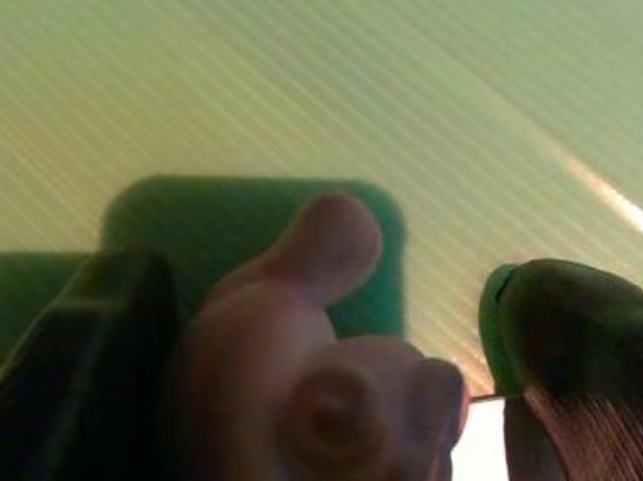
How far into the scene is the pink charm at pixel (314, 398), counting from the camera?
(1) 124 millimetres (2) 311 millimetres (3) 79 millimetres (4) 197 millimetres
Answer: 3
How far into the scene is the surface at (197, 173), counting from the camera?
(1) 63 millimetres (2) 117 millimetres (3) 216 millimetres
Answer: 2
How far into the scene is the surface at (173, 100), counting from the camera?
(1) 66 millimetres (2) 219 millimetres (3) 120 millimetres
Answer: 3
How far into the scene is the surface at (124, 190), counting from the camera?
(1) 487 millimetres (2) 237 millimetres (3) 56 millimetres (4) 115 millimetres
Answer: 4
